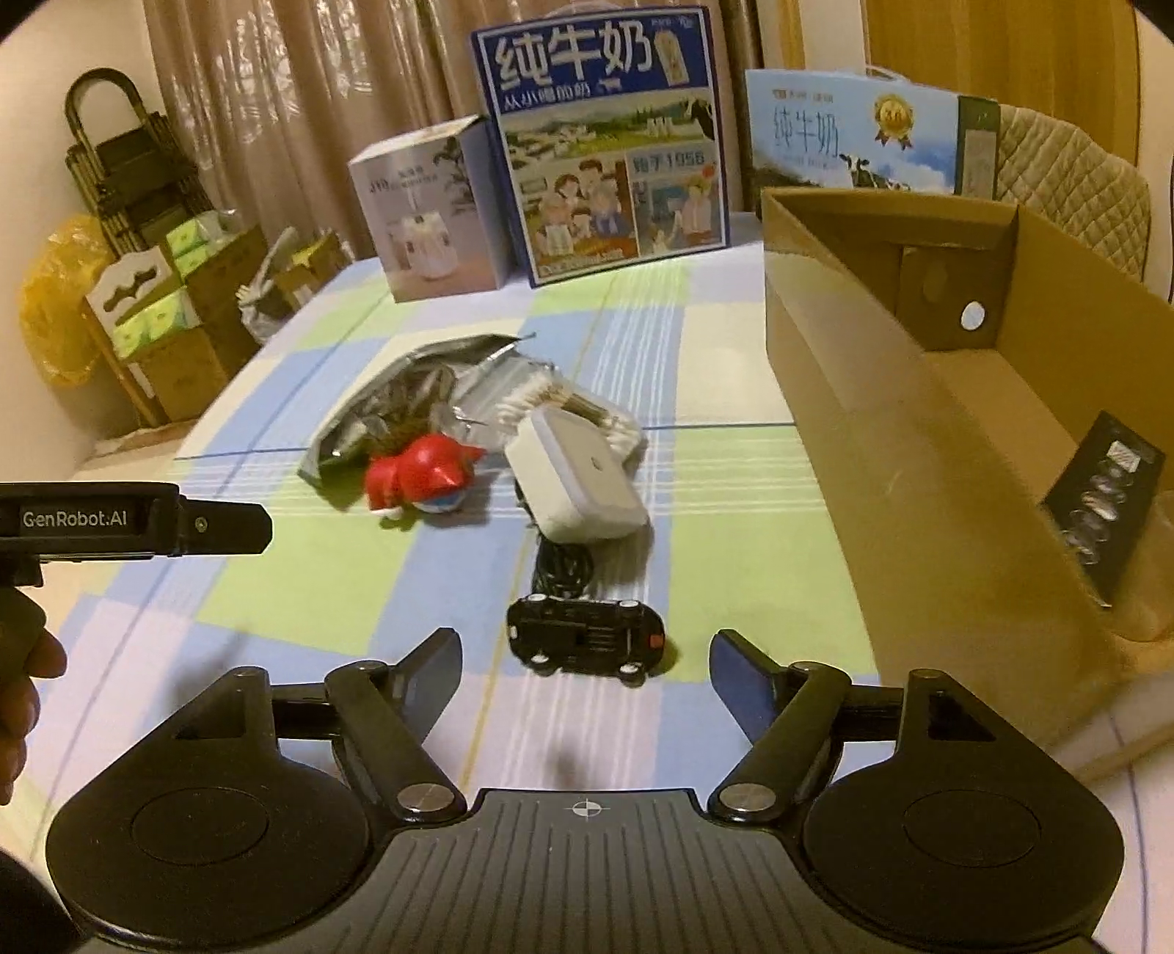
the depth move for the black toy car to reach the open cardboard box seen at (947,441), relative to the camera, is closer
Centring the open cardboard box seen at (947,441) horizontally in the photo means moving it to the left.
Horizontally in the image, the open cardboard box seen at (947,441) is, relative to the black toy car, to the right.
